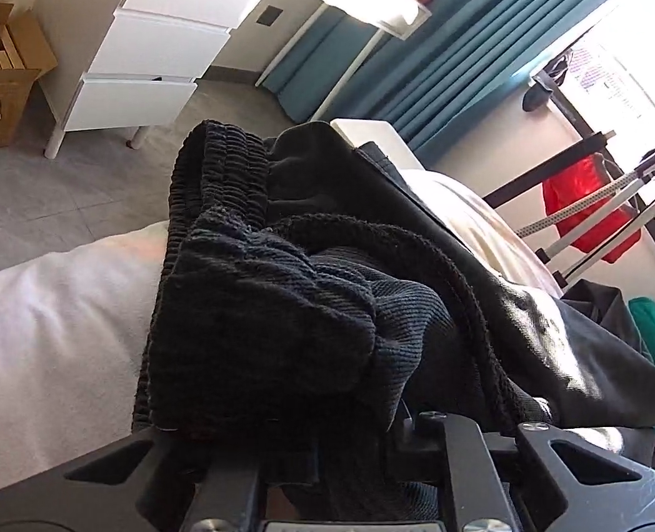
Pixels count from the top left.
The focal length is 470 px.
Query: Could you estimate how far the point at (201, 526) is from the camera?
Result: approximately 6.0cm
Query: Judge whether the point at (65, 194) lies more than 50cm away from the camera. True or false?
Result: true
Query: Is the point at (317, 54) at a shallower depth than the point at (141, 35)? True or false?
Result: false
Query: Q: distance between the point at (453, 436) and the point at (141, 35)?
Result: approximately 104.9cm
